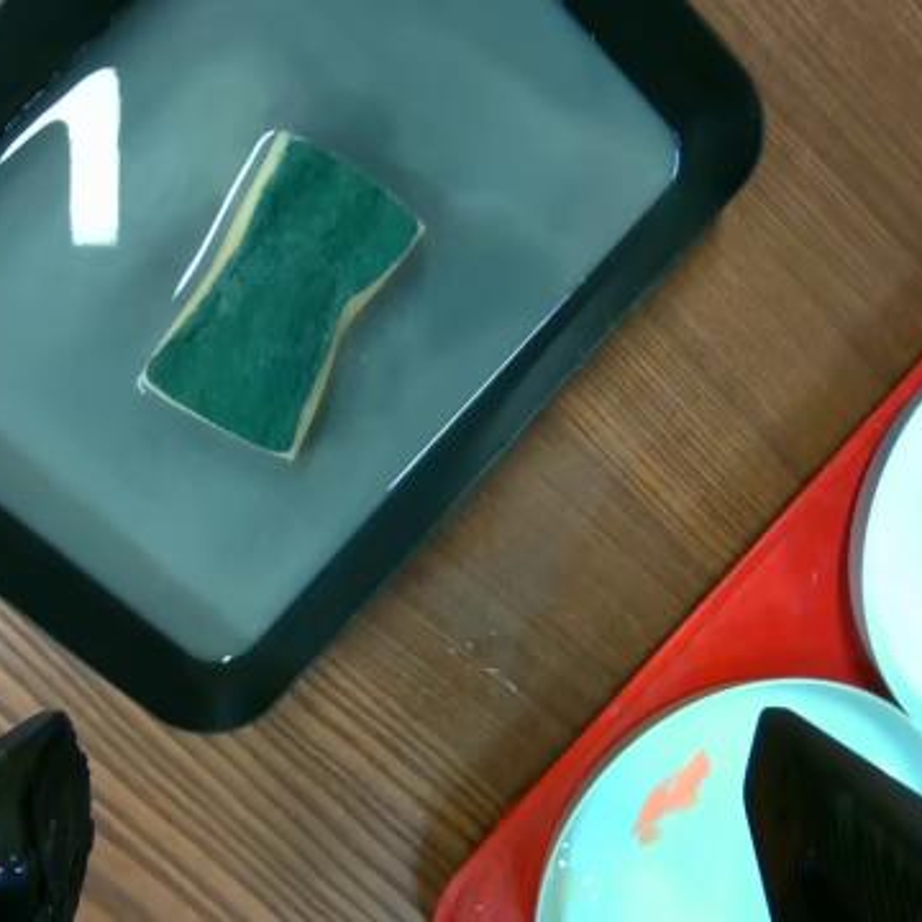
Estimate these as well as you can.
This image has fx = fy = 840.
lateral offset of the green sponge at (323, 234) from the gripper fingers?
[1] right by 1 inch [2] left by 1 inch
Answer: 2
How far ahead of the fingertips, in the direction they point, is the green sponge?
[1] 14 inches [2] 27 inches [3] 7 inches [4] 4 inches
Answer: 3
